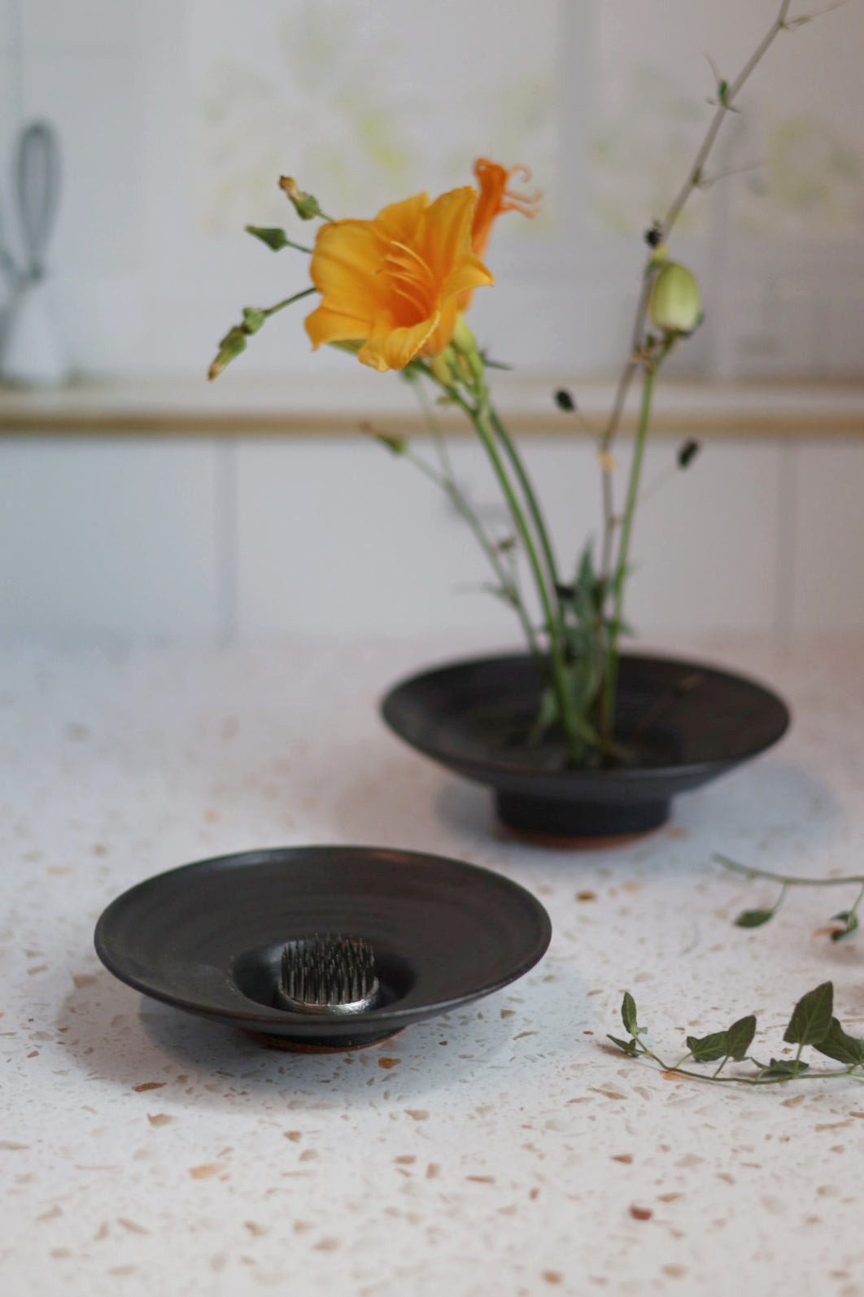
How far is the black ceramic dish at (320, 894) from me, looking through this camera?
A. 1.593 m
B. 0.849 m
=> B
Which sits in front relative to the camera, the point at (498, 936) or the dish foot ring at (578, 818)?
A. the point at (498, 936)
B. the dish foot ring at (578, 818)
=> A
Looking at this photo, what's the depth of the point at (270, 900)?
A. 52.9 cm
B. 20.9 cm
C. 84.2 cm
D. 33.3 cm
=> C
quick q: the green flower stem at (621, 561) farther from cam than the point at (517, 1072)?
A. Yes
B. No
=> A
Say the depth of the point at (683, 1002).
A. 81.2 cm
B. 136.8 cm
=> A
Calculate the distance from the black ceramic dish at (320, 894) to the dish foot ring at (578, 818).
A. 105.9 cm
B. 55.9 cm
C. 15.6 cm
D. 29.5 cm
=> C
